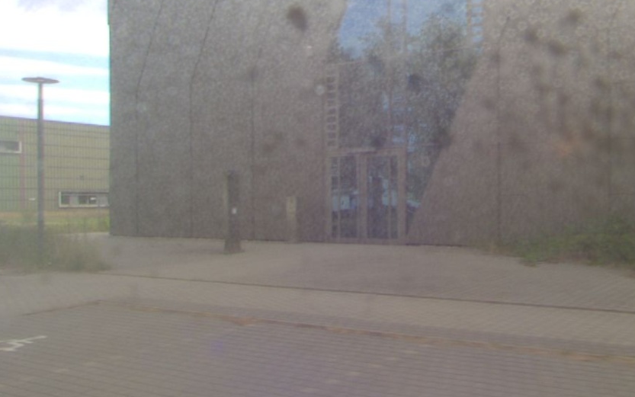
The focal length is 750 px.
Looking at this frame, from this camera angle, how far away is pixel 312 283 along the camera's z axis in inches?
512

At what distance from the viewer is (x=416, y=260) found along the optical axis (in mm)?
16084

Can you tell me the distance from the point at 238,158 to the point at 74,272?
8.63 metres

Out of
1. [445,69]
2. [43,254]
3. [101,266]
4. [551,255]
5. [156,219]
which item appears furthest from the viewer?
[445,69]

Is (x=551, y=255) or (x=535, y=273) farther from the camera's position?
(x=551, y=255)

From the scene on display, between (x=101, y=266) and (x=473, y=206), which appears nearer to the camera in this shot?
(x=101, y=266)

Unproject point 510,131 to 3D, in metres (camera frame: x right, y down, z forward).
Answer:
(4.76, -1.58, 18.10)

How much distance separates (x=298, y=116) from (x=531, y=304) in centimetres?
1319

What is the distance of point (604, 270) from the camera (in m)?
13.3

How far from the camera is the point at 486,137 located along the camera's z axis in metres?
18.4

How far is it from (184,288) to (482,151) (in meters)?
8.89

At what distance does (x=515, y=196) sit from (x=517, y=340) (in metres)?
10.6

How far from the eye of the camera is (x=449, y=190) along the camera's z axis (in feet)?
62.7

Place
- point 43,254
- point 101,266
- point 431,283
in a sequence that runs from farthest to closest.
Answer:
point 43,254 → point 101,266 → point 431,283

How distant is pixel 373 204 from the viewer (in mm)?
24318

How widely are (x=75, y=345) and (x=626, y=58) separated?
43.4ft

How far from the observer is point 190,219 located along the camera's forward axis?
25.2m

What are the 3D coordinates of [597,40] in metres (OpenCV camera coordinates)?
(6.44, -3.50, 16.74)

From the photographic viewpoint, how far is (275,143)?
22.9m

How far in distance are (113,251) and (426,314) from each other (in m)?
13.6

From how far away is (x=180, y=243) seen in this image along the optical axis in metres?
22.9

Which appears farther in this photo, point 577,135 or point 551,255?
point 577,135

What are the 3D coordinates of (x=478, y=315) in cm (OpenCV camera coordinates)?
(207, 145, 946)
